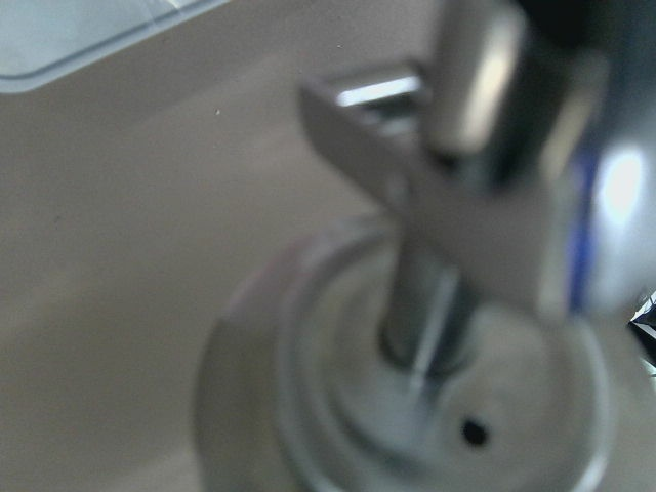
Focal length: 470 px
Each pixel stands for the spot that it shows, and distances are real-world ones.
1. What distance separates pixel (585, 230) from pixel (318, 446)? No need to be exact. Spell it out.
twelve centimetres
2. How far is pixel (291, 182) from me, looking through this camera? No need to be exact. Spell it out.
thirty centimetres
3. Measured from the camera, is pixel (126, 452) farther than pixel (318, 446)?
yes
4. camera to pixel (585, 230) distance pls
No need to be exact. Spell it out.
fourteen centimetres
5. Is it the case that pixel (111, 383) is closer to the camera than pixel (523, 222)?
no
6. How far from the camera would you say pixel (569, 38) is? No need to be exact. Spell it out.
ten centimetres
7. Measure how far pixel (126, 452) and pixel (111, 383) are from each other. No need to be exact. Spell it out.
nine centimetres
